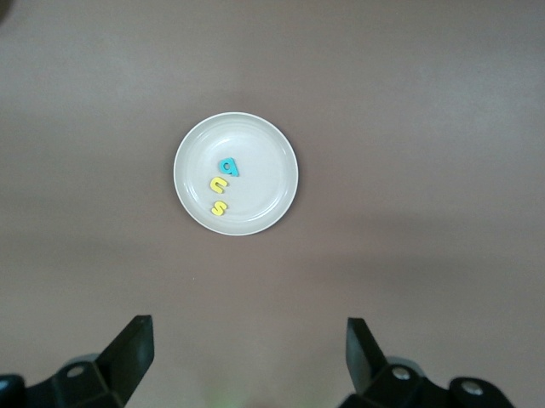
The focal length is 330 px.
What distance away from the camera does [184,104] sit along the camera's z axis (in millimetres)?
526

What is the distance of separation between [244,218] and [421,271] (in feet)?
1.077

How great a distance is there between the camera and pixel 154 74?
1.694ft

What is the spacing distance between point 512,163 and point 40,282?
2.784 feet

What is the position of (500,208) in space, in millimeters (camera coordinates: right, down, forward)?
(388, 6, 562)

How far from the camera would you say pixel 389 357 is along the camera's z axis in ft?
2.036

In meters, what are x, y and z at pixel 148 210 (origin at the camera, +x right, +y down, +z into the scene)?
(-0.215, 0.009, 0.562)

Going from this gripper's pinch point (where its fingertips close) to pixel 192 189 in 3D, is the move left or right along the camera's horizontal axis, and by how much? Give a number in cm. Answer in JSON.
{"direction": "left", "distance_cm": 12.4}

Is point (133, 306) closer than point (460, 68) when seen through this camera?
No

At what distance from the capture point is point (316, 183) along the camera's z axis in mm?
552

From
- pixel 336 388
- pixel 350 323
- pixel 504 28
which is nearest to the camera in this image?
pixel 350 323

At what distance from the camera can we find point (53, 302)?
59.7 centimetres

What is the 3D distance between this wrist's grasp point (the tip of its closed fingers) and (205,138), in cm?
41.1

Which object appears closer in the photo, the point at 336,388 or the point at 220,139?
the point at 220,139

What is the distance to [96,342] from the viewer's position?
61.4 centimetres

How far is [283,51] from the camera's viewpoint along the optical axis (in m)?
0.510

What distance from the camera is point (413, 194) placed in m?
0.557

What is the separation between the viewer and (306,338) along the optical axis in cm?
61.3

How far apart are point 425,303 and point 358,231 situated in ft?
0.616

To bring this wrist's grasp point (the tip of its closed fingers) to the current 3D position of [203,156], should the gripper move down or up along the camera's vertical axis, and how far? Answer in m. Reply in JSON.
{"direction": "up", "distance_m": 0.139}

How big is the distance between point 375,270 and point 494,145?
0.288 metres

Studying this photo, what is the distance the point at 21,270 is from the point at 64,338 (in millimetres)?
148

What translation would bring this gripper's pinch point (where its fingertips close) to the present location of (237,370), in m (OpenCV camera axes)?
(-0.061, 0.256, 0.464)

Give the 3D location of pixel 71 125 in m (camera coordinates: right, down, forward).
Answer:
(-0.331, -0.130, 0.532)

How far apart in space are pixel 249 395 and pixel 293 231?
0.345 m

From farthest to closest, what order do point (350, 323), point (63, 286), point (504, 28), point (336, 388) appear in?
point (336, 388) → point (63, 286) → point (504, 28) → point (350, 323)
